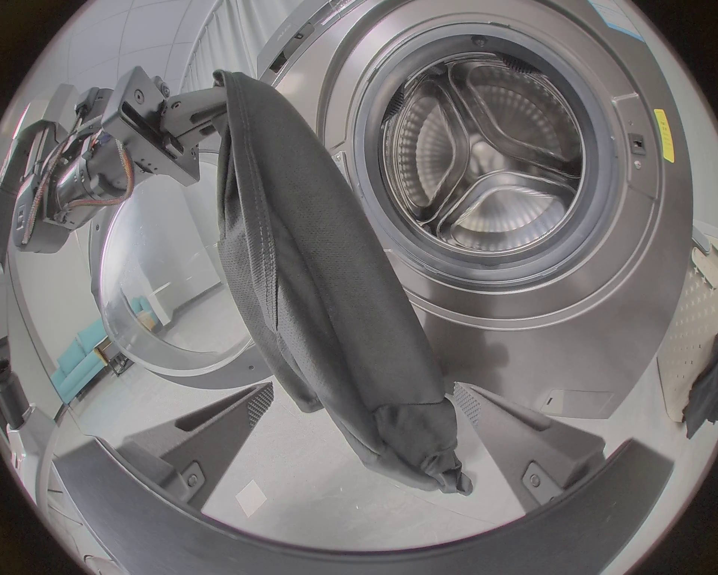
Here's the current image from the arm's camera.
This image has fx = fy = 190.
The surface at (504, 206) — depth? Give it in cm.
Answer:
About 38.3 centimetres
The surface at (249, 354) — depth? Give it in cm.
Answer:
About 27.4 centimetres
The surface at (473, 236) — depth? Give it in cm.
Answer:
About 46.0 centimetres
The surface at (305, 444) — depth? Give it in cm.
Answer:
About 39.5 centimetres
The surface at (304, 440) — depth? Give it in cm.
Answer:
About 40.5 centimetres
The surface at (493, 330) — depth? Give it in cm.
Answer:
About 24.8 centimetres
